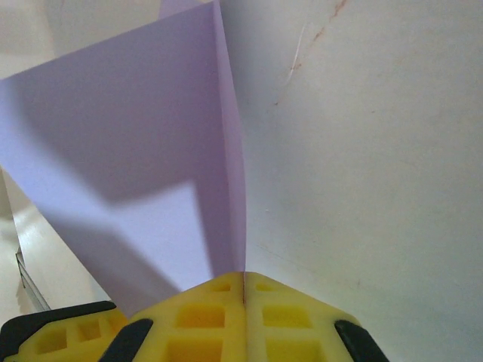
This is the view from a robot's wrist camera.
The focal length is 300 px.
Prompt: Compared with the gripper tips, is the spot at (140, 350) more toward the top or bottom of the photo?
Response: bottom

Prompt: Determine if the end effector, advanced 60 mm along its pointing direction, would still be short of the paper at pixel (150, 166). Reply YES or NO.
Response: NO

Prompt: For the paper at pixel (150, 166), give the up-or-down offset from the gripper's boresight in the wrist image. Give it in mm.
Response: up: 30 mm

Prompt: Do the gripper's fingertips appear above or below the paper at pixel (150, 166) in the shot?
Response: below

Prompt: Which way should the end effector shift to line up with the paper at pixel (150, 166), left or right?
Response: left

